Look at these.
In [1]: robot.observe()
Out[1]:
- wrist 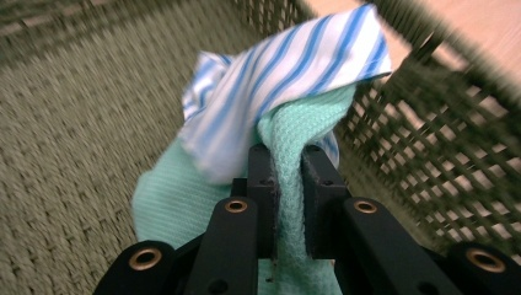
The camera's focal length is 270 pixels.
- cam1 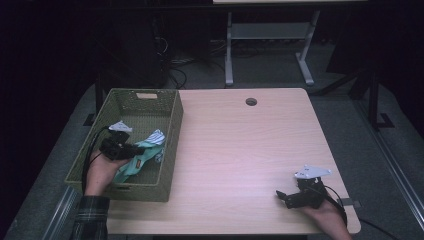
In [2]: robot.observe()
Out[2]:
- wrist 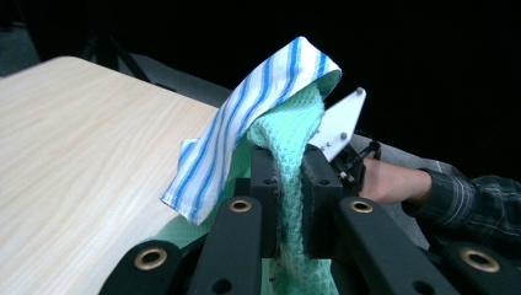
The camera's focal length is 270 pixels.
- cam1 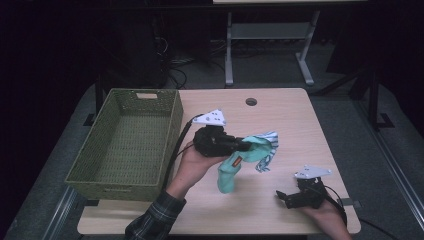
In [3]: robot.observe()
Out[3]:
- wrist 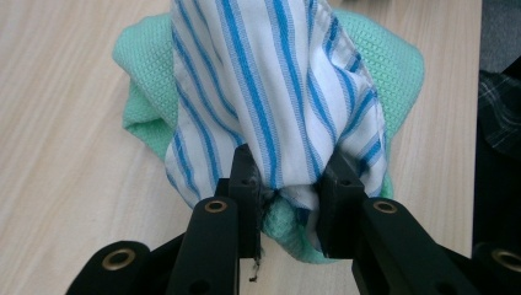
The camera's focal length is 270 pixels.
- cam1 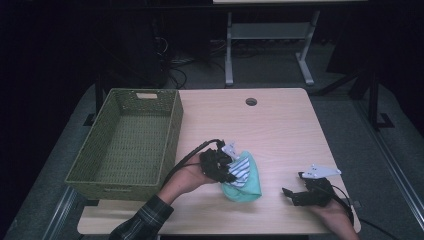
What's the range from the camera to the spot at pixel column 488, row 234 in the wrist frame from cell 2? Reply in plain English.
That's 0.333m.
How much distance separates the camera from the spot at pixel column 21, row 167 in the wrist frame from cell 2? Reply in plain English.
I'd say 0.311m.
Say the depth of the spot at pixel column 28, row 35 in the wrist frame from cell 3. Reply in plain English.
Approximately 0.194m.
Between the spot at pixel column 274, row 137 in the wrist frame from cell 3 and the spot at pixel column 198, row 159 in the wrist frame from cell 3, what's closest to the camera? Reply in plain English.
The spot at pixel column 274, row 137 in the wrist frame from cell 3, it seems.
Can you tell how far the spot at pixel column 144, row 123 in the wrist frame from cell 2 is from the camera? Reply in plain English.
0.414m from the camera.
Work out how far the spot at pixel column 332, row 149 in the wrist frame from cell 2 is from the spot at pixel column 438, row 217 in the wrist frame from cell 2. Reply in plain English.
Straight line: 0.198m.
